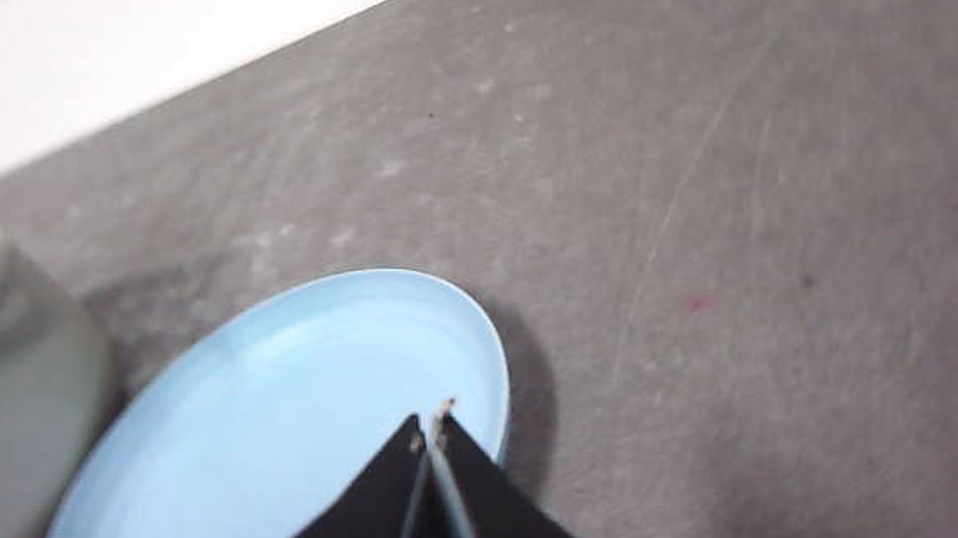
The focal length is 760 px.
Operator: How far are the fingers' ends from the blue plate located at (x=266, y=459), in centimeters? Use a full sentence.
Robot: The Euclidean distance from the gripper fingertips to the blue plate located at (x=266, y=459) is 20.2 centimeters.
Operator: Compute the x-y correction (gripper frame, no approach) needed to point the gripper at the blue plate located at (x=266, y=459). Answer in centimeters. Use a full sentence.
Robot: The sideways and vertical offset from the gripper's axis to the blue plate located at (x=266, y=459) is 6.8 centimeters left and 11.0 centimeters down.
